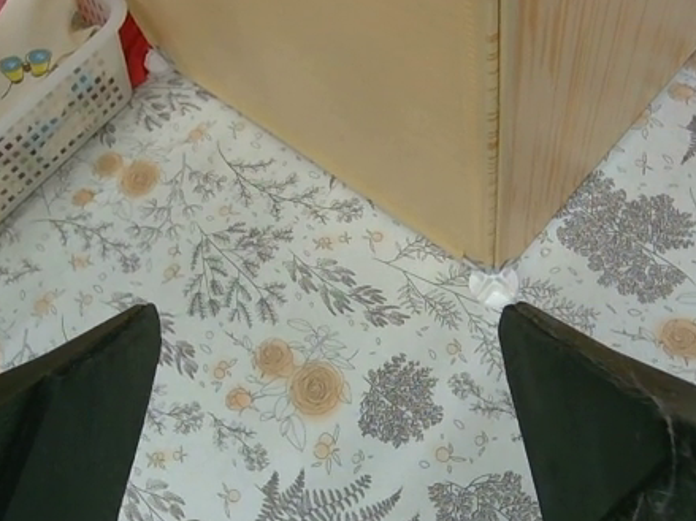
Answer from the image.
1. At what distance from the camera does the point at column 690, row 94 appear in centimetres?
about 50.1 cm
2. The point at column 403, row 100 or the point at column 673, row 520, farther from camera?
the point at column 403, row 100
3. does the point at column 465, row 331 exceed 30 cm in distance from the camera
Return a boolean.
true
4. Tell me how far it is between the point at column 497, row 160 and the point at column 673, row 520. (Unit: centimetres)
about 25.4 cm
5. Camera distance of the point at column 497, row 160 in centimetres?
about 31.3 cm
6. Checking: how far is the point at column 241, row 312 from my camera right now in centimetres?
about 48.3 cm
